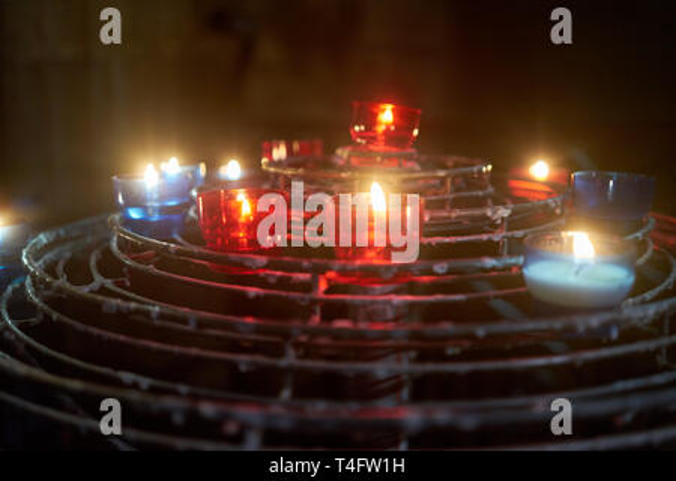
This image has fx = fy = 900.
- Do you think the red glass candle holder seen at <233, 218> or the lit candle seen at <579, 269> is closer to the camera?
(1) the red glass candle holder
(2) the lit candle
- (2) the lit candle
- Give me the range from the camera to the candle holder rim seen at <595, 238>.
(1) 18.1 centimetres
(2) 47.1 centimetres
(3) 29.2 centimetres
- (2) 47.1 centimetres
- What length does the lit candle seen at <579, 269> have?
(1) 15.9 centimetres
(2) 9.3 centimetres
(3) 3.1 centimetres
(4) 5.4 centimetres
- (4) 5.4 centimetres
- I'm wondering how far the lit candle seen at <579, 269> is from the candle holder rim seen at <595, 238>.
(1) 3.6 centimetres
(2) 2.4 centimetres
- (1) 3.6 centimetres
